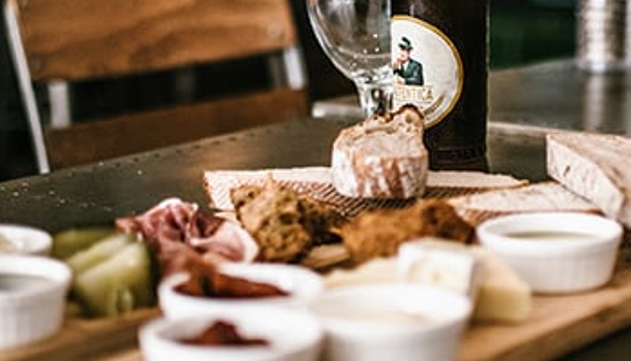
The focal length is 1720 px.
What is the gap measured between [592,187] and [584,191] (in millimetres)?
16

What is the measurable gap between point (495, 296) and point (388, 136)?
313mm

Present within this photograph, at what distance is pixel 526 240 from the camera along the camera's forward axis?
110 cm

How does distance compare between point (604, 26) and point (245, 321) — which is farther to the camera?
point (604, 26)

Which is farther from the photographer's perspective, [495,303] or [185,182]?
[185,182]

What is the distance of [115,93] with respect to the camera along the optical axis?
5.67m

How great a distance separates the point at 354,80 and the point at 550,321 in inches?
26.0

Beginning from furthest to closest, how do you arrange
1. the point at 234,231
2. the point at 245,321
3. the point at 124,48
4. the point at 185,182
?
1. the point at 124,48
2. the point at 185,182
3. the point at 234,231
4. the point at 245,321

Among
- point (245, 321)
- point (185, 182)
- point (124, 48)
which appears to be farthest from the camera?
point (124, 48)

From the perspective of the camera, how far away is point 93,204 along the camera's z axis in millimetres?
1530

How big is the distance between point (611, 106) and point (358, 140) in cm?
78

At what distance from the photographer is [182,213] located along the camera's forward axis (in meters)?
1.19

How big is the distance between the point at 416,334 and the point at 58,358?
8.6 inches

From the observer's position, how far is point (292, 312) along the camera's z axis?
92 cm

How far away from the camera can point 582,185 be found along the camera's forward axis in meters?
1.22

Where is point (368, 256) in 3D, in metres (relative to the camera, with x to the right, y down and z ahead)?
(0.03, 0.05, 1.11)

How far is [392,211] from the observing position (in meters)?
1.24

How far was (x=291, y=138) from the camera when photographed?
6.11ft

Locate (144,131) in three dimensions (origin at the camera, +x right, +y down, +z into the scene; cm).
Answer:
(-21, -6, 212)

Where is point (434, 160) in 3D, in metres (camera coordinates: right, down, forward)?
(0.11, -0.02, 1.53)

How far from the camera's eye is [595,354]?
1.04 metres

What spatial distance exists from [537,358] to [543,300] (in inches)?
3.1

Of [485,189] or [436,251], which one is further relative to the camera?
[485,189]
